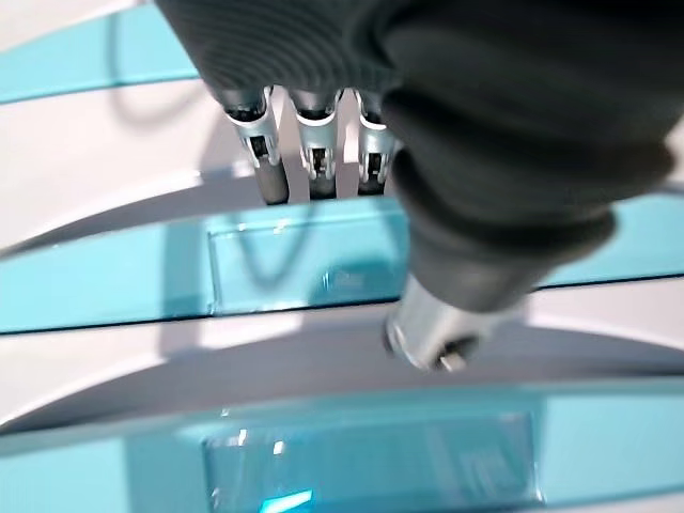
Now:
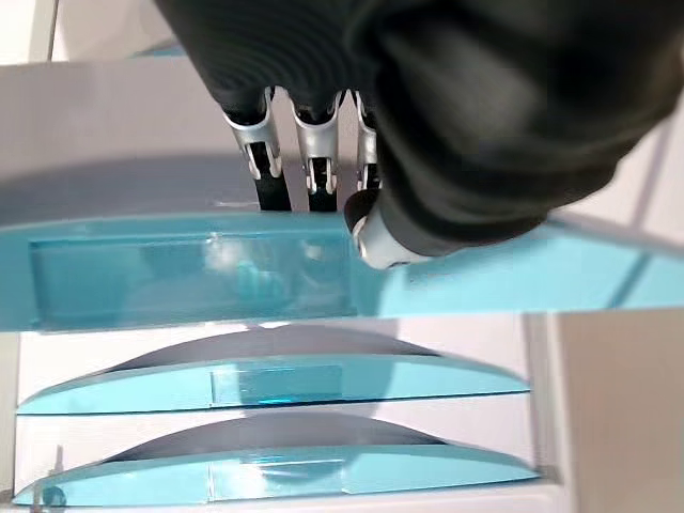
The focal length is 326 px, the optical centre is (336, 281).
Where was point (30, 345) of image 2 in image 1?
out of view
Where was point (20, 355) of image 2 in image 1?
out of view
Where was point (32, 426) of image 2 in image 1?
out of view
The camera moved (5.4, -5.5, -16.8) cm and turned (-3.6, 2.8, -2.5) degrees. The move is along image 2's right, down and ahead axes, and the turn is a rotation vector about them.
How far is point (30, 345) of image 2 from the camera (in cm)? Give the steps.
Match in image 1: out of view, so can't triangulate
Estimated depth ≈ 22.4 cm
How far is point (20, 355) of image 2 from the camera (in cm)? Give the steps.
Match in image 1: out of view, so can't triangulate
Estimated depth ≈ 22.3 cm
